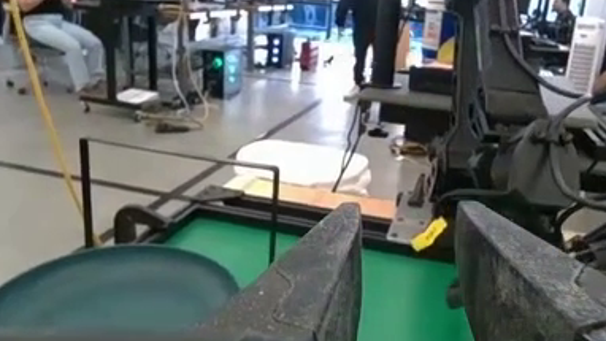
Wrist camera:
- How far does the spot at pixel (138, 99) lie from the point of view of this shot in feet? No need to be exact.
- 13ft
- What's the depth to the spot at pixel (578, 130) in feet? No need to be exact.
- 3ft
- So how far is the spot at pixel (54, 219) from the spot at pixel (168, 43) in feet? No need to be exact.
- 7ft
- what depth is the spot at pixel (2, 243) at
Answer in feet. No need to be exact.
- 8ft
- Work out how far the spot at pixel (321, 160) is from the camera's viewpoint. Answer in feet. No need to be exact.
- 5ft
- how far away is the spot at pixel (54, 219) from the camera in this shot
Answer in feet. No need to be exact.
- 8ft
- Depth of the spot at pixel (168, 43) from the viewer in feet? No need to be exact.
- 14ft
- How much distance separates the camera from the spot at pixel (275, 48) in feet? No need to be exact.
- 17ft
